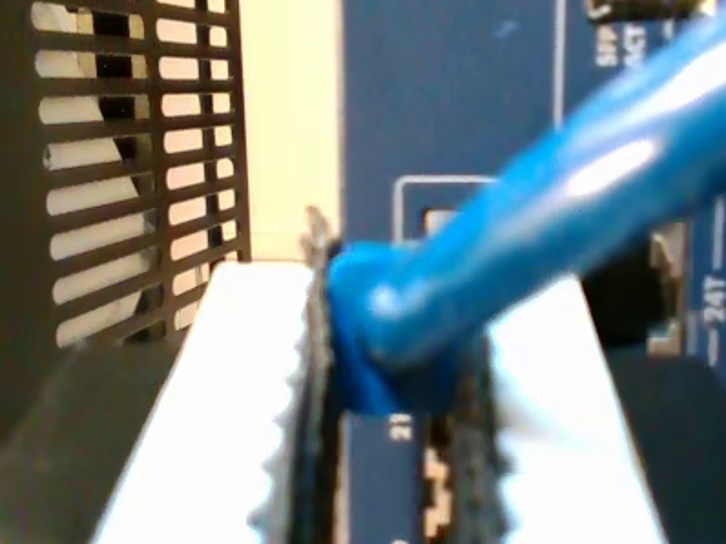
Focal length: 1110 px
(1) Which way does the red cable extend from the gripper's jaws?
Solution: The cable is blue, not red; it extends toward the upper right.
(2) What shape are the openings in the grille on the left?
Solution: Elongated slots with rounded ends.
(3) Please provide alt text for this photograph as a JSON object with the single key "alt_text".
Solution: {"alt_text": "Close-up wrist-camera view of a gripper holding a blue cable in front of a dark-blue equipment panel, with a slotted grille at the left."}
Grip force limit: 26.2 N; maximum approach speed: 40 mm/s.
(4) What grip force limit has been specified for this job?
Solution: 26.2 N
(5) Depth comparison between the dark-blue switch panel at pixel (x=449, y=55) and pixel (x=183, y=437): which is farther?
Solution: the dark-blue switch panel at pixel (x=449, y=55)
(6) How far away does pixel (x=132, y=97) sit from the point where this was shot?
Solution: 41.7 cm
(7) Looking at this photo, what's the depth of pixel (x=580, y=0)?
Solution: 10.7 cm
